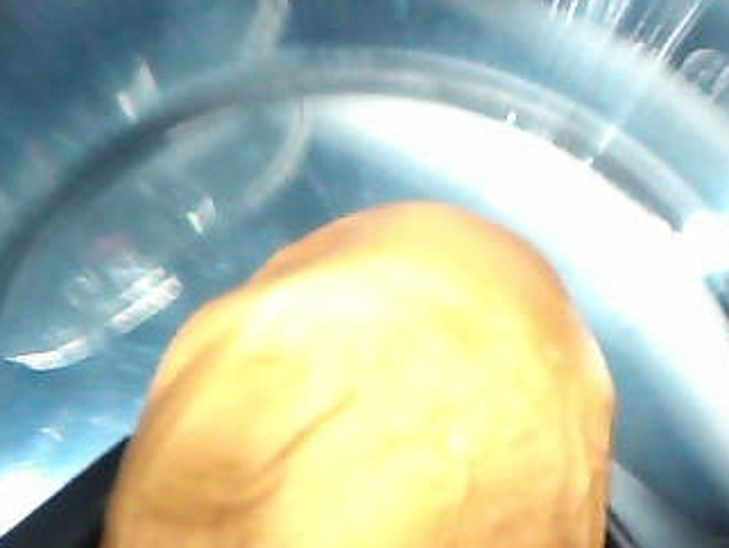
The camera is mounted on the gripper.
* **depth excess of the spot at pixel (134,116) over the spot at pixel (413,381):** 68 mm
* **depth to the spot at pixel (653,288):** 152 mm
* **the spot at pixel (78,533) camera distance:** 98 mm
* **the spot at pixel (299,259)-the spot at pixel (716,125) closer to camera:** the spot at pixel (299,259)
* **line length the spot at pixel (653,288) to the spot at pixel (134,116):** 83 mm
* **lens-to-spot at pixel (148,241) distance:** 159 mm
